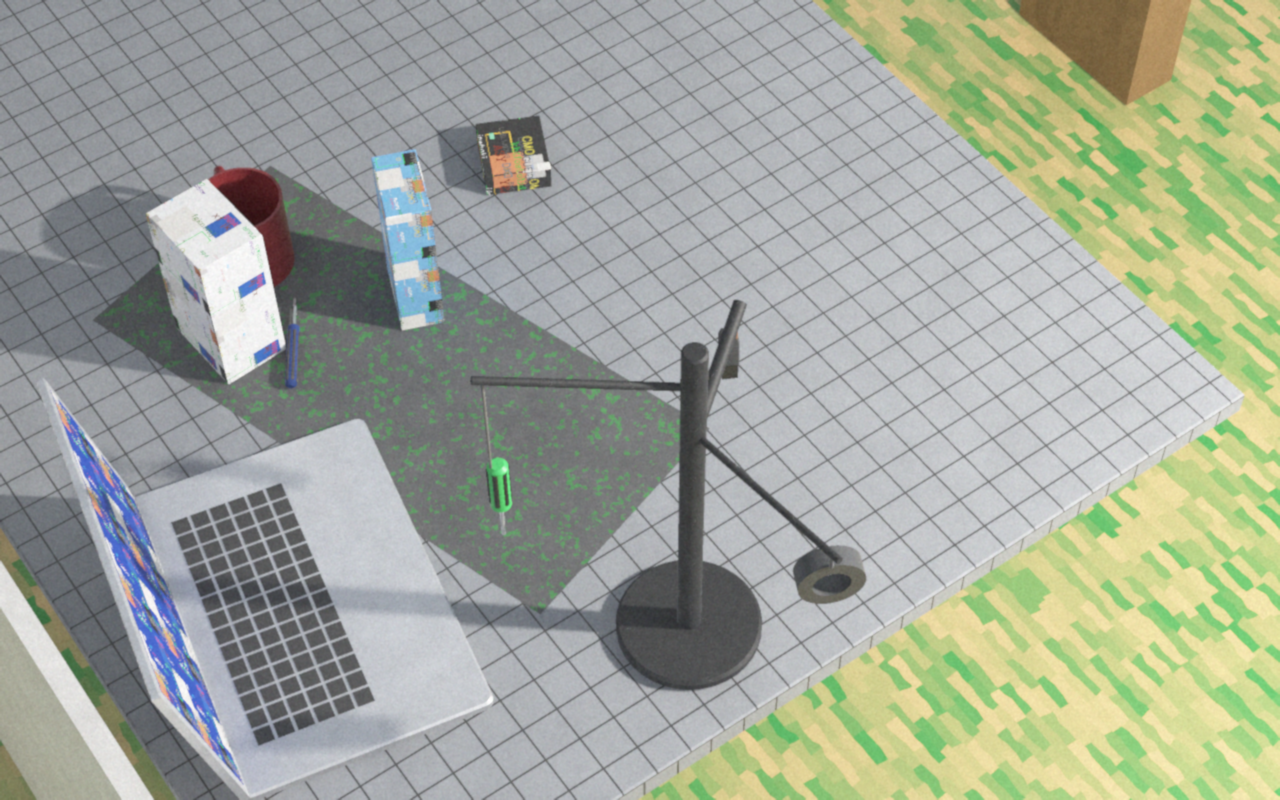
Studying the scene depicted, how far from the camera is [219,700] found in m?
2.040

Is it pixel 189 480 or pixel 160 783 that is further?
pixel 160 783

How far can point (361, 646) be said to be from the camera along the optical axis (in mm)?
2073

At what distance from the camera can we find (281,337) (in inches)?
89.73

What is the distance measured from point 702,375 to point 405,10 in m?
0.981

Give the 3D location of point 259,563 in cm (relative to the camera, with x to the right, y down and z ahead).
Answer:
(-36.0, 15.4, 212.6)

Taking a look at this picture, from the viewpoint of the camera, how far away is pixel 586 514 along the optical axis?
2.173 m

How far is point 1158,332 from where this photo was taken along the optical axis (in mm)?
2304

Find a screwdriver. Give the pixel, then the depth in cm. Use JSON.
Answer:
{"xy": [292, 350], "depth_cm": 228.0}

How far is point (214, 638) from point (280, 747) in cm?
13.4

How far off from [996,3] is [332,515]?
7.071ft

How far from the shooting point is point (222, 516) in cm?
215.9

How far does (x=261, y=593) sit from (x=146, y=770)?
1.044 m

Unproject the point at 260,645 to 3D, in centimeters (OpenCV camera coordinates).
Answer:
(-35.0, 22.6, 207.3)

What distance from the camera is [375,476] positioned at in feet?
7.175

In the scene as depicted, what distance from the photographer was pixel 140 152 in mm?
2463

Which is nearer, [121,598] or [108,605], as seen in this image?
[121,598]

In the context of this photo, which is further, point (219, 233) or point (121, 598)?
point (219, 233)
